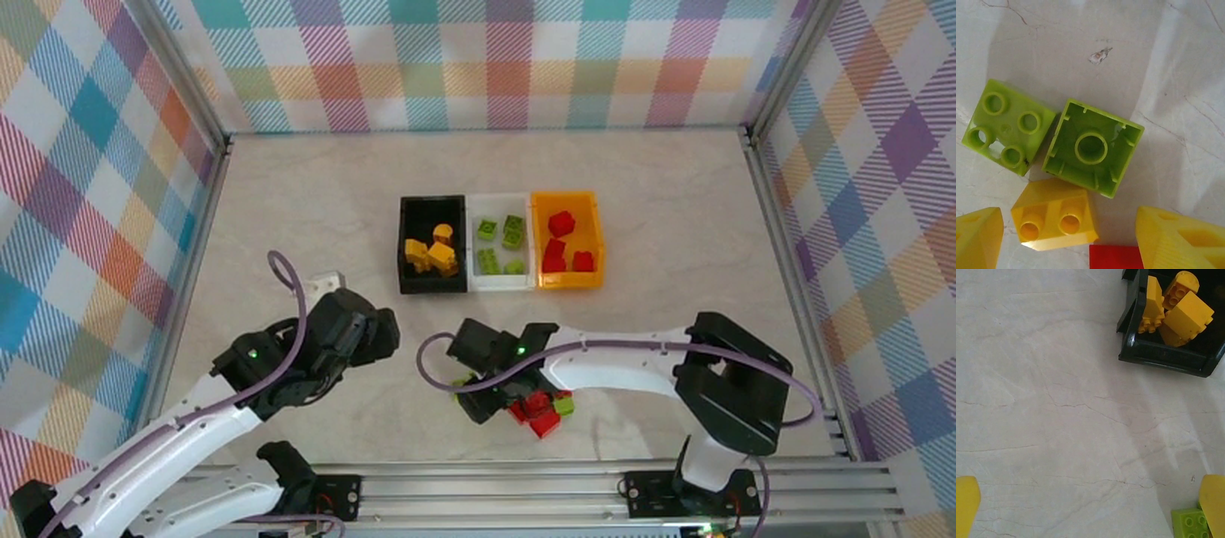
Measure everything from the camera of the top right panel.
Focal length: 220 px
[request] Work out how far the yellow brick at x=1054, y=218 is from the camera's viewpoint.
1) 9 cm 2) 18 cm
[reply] 1)
